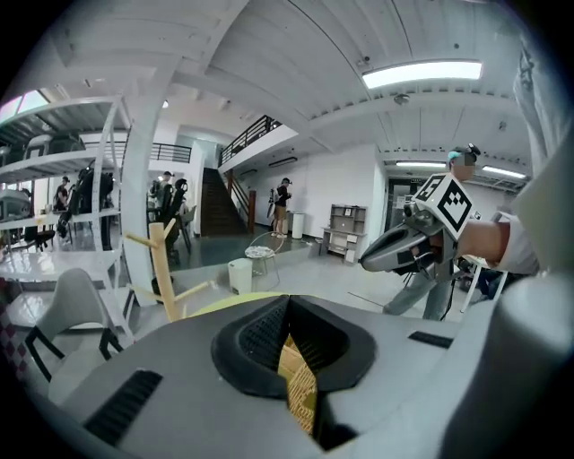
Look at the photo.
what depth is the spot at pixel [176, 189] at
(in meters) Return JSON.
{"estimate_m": 1.422}
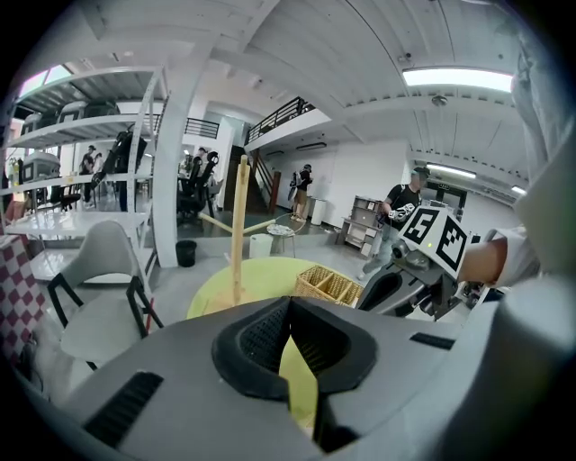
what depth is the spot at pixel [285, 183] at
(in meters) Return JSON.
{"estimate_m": 5.373}
